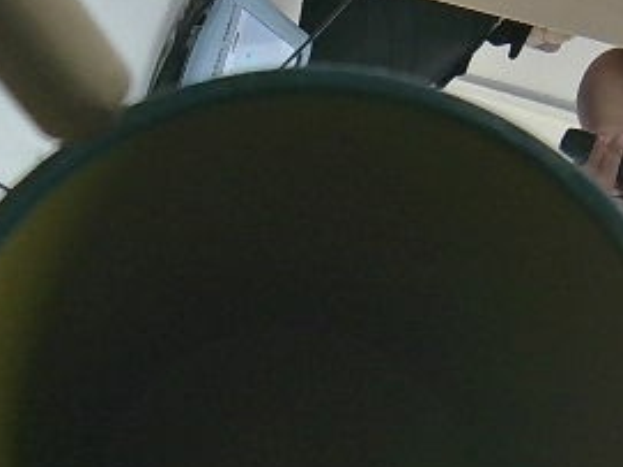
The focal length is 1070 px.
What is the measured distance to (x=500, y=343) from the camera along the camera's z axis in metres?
0.14

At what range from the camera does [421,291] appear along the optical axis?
14.0cm

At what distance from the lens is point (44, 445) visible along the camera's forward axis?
0.13m

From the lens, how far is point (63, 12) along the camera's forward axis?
0.09 metres

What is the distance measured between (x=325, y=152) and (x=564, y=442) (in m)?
0.05

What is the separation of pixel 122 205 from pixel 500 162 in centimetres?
4.0

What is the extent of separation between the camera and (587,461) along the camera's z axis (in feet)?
0.41

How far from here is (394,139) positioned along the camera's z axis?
11.4 centimetres

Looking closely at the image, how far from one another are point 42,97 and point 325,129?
0.04m

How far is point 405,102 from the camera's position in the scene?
0.11 metres

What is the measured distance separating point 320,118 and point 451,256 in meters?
0.03

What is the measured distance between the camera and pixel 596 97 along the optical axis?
1.30 metres

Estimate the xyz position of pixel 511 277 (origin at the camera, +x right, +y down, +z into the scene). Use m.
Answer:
(0.023, 0.005, 0.125)

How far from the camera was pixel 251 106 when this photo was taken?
109 millimetres

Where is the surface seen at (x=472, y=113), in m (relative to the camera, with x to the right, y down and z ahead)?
(0.016, -0.012, 0.107)

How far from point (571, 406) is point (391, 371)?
0.04m

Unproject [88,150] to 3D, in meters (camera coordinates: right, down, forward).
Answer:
(-0.021, -0.008, 0.100)
